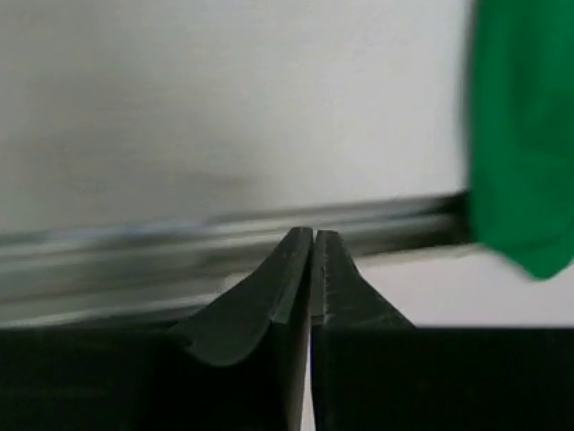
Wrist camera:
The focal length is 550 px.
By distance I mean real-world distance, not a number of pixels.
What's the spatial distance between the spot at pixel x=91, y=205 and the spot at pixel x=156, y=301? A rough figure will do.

5 cm.

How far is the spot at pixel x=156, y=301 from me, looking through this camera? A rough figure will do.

21 cm.

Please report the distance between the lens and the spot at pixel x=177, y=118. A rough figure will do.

16 cm.

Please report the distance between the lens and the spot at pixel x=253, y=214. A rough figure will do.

20 cm.

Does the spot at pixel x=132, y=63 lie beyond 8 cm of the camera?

Yes.

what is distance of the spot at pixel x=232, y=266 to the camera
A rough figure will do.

21 cm.

